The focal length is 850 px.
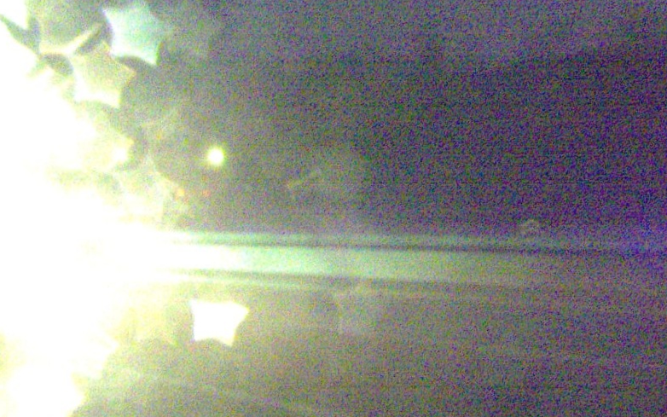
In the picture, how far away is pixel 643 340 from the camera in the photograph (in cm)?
1059

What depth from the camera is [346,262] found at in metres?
19.1

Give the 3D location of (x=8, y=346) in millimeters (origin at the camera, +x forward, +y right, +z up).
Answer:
(10895, -4039, -1679)

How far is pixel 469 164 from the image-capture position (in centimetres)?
5151

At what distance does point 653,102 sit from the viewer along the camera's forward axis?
49.8 metres

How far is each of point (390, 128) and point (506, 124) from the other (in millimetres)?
8277

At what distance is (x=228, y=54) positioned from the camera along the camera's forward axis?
244 centimetres

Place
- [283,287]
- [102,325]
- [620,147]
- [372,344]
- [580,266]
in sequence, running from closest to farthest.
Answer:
[372,344], [102,325], [580,266], [283,287], [620,147]

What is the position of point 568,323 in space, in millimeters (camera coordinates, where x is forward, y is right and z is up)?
(12436, 3495, -1667)

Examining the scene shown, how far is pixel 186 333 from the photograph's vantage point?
1176cm

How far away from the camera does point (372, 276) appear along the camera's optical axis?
1851 cm

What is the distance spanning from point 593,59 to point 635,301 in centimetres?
4147

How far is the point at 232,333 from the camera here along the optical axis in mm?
11678

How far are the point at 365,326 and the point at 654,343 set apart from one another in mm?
4104

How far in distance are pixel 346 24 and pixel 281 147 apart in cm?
7732

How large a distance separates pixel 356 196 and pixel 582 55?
17597mm

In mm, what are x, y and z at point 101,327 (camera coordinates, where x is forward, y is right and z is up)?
(12668, -3373, -1690)

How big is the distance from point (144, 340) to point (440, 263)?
25.2 ft

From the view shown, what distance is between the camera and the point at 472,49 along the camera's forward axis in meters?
66.7

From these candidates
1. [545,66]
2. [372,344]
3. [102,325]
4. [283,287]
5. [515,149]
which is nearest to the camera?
[372,344]

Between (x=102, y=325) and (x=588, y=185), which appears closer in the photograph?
(x=102, y=325)

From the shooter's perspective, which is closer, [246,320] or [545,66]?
[246,320]

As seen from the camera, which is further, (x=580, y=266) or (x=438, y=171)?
(x=438, y=171)
